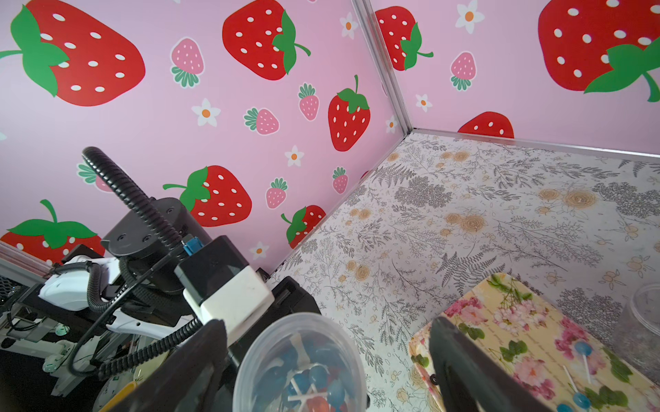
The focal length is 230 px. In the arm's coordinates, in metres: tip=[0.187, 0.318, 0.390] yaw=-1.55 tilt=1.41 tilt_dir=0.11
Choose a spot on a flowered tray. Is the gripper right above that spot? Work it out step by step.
Flowered tray: at (528, 332)
Going straight down, the gripper lands at: (351, 356)
Offset right in the picture ≈ 0.136 m
Offset up in the picture ≈ 0.123 m
Picture right, in the arm's axes = (cos(yaw), sin(yaw)) = (cos(-1.55), sin(-1.55)) = (0.021, -1.000)
Picture up, in the arm's axes = (-sin(yaw), cos(yaw)) = (1.000, 0.021)
Move = offset right × picture right + offset up × picture up = 0.136 × (0.021, -1.000) + 0.123 × (1.000, 0.021) = (0.126, -0.133) m
Target = tip + move = (0.187, 0.318) + (0.126, -0.133) = (0.313, 0.185) m
Length of the move = √(0.126² + (-0.133)²) = 0.183 m
Lined up (within 0.02 m)? 0.183 ≥ 0.02, so no
